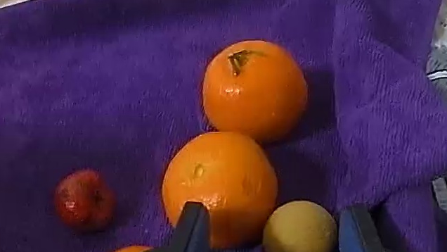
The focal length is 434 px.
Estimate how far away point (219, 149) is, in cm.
14.1
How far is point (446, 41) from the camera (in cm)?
21.7
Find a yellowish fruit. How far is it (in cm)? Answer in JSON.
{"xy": [298, 237], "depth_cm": 12.6}
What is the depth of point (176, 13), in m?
0.247
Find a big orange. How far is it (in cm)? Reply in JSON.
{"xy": [219, 187], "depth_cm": 13.4}
